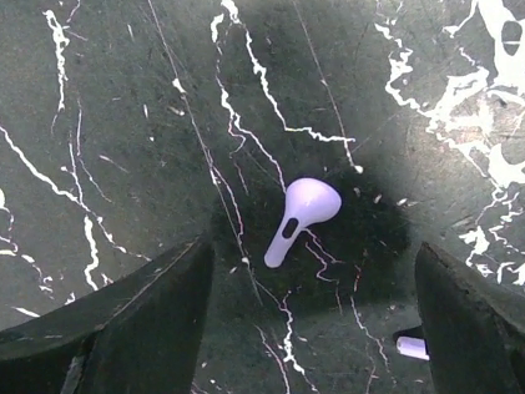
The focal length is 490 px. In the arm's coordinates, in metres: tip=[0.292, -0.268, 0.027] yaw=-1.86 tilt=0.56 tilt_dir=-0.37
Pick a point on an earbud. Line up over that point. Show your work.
Earbud: pixel (311, 200)
Where the gripper would land: (310, 234)
Error right in the picture: about 0.001 m
Error up in the picture: about 0.016 m
Picture right, in the arm's axes = (cos(yaw), sin(yaw)) = (cos(-1.86), sin(-1.86)) = (-0.285, -0.958)
Picture up, in the arm's axes = (-sin(yaw), cos(yaw)) = (0.958, -0.285)
Move = error right * picture right + error up * picture up = 0.001 * (-0.285, -0.958) + 0.016 * (0.958, -0.285) = (0.015, -0.006) m
Goal = tip + move = (0.292, -0.268) + (0.015, -0.006) = (0.307, -0.274) m
Length of the move = sqrt(0.015^2 + (-0.006)^2) = 0.016 m
Lined up to begin with (within 0.02 m)? 0.016 < 0.02, so yes
